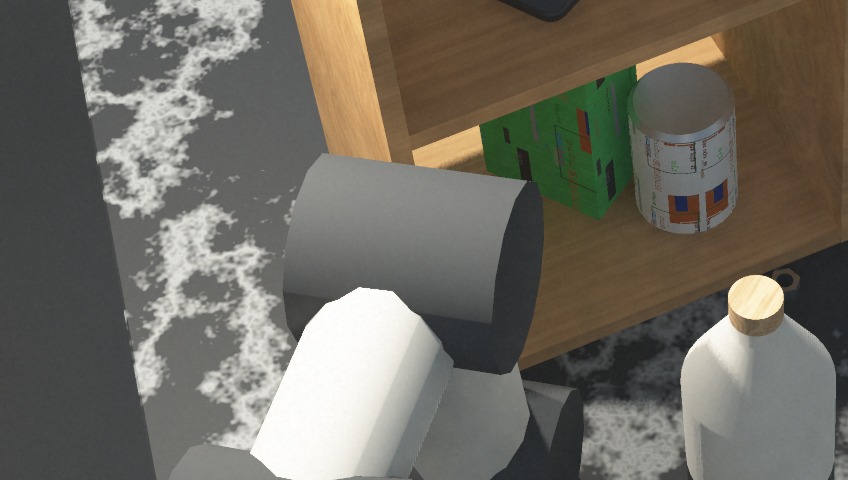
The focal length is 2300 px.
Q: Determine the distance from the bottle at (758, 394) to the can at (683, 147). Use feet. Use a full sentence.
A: The distance from the bottle at (758, 394) to the can at (683, 147) is 1.1 ft.
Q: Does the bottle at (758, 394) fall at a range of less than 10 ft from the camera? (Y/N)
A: Y
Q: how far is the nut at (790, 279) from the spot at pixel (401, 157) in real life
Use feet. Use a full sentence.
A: The distance of the spot at pixel (401, 157) from the nut at (790, 279) is about 1.2 ft.
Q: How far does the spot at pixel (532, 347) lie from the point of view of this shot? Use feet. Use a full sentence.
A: From where the picture was taken, the spot at pixel (532, 347) is about 5.3 ft away.
